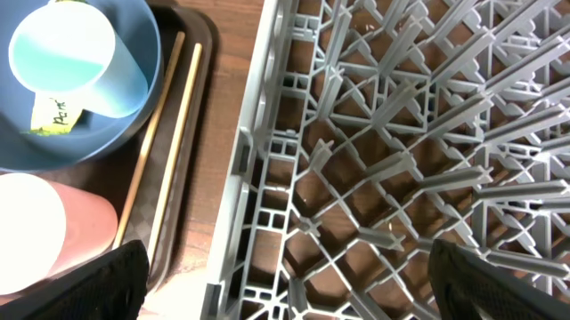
Question: How far is the cup at (74, 65) from the end of the gripper fingers in millimeters? A rough figure will do.
Answer: roughly 277 millimeters

Question: Say whether the dark blue plate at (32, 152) is less than 240 millimeters from the pincer tips. (Y/N)
Answer: N

